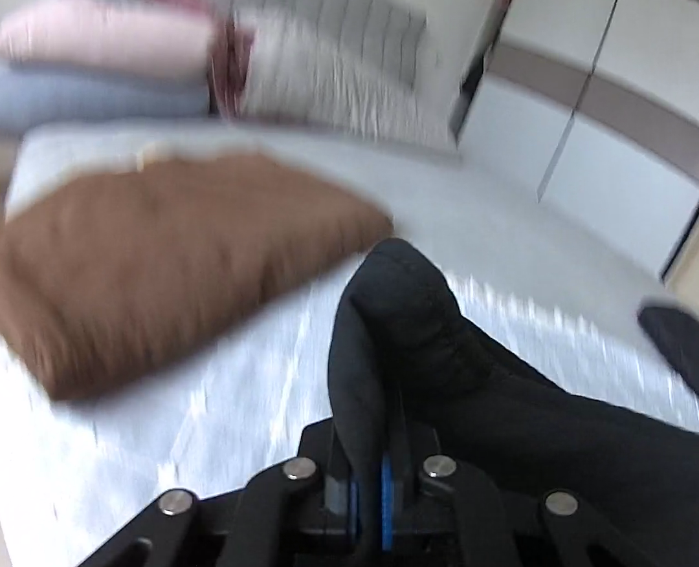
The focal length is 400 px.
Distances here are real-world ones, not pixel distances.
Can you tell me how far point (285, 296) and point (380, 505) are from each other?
37.2 centimetres

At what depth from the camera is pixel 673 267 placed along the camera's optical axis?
5.367 feet

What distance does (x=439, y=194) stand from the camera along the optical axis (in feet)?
3.196

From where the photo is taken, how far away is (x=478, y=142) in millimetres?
2372

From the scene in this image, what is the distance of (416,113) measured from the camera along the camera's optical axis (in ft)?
4.409

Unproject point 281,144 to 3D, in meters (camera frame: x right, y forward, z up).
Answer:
(-0.172, 0.945, 0.347)

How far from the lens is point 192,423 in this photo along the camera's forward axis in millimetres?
269

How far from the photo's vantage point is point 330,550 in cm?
6.3

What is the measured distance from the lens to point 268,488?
7.0 centimetres

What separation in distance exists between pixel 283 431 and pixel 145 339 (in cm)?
13.3

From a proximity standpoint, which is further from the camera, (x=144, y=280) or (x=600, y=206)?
(x=600, y=206)

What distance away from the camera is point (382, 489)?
0.075 m

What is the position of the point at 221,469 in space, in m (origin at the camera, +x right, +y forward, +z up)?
(-0.090, 0.246, -0.128)

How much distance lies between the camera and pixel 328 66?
108.9 cm

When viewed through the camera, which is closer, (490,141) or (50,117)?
(50,117)

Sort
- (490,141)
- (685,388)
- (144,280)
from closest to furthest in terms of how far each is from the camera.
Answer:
(144,280) → (685,388) → (490,141)

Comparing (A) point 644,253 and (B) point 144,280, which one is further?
(A) point 644,253

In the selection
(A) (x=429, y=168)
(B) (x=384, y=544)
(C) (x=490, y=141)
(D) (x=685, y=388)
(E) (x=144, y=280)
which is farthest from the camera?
(C) (x=490, y=141)

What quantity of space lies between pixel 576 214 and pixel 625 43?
111.3 centimetres

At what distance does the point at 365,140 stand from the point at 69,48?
0.933 meters

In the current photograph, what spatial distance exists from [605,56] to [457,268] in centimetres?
208.5

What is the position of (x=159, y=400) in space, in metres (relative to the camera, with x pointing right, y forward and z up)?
(-0.147, 0.273, -0.088)

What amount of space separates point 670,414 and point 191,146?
102.1 cm
